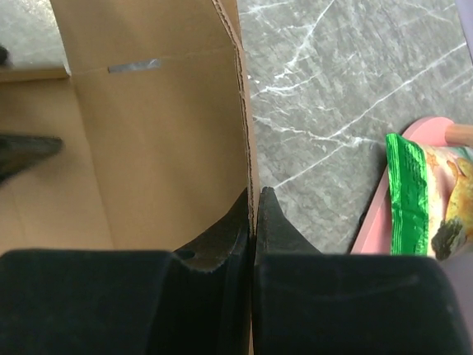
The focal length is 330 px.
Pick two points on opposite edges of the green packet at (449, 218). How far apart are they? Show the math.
Real size ≈ 14.7 cm
Endpoints: (445, 258), (459, 147)
Size in the image = √((459 - 445)² + (258 - 147)²) = 112 px
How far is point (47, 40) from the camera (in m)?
0.236
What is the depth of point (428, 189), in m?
0.381
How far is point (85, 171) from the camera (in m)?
0.255
